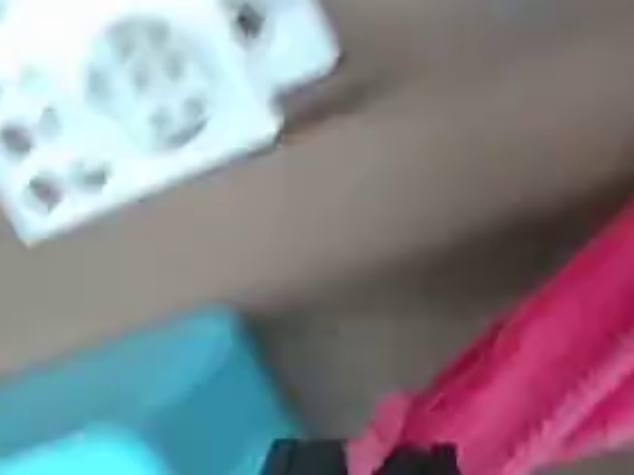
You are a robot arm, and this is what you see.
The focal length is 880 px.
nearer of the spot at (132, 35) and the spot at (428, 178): The spot at (132, 35).
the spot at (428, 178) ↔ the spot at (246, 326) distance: 3.5 inches.
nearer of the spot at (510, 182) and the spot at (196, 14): The spot at (196, 14).
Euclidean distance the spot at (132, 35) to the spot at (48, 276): 6.2 inches.
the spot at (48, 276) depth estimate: 13.4 inches.
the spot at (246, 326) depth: 13.1 inches.
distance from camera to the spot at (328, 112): 11.7 inches.
